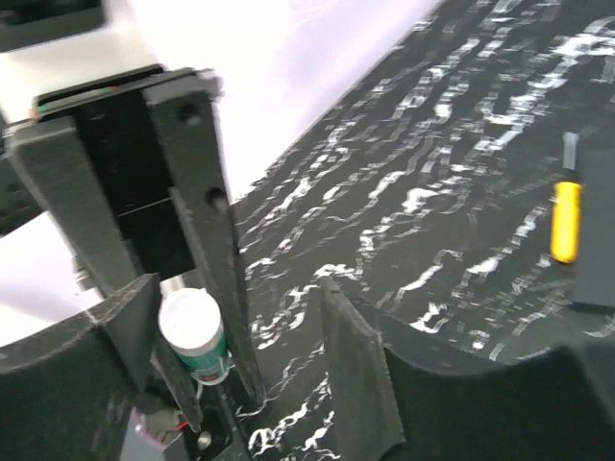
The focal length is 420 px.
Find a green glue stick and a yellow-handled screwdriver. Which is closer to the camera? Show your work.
Green glue stick: pixel (191, 328), depth ≈ 13.6 cm
Yellow-handled screwdriver: pixel (568, 187), depth ≈ 41.1 cm
Comparison: 13.6 < 41.1
Closer to the camera: green glue stick
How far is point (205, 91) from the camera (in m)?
0.14
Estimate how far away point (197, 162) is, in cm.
15.4
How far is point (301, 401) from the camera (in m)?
0.50
